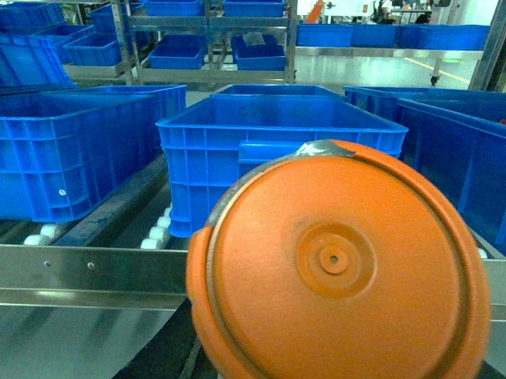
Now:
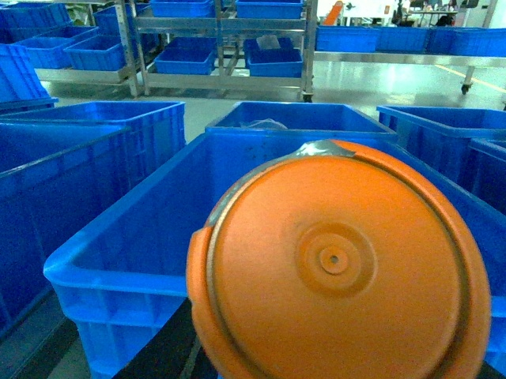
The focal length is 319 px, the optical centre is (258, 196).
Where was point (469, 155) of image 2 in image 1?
[398, 111]
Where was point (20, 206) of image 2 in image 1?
[103, 129]
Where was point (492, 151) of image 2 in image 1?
[409, 104]
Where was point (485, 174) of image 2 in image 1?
[406, 122]
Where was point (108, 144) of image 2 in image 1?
[142, 104]
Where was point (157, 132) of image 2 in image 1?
[168, 105]
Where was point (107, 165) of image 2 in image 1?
[141, 119]
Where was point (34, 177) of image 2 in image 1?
[108, 114]
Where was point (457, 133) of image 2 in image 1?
[389, 95]
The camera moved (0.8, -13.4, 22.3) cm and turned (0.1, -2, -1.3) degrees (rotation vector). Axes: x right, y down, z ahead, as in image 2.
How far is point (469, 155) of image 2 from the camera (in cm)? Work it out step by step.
In image 1: (398, 111)
Lens distortion: small
Corrected for the turn = (398, 111) rotated by (-0.1, 2, 1.3) degrees = (413, 114)
Shift in x = 413 - 469 = -56 px
Pixels from centre = 413 - 258 = 155 px
Depth = (focal length * move right - pixels from centre * move ahead) / shift = (319 * 0.8 - 155 * 22.3) / (-56) = (255.2 - 3456.5) / (-56) = -3201.3 / (-56) = 57.2 cm
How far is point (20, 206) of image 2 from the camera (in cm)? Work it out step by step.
In image 1: (103, 129)
Lens distortion: small
Corrected for the turn = (103, 129) rotated by (-0.1, 2, 1.3) degrees = (118, 127)
Shift in x = 118 - 20 = 98 px
Pixels from centre = 118 - 258 = -140 px
Depth = (focal length * move right - pixels from centre * move ahead) / shift = (319 * 0.8 - (-140) * 22.3) / 98 = (255.2 - (-3122)) / 98 = 3377.2 / 98 = 34.5 cm
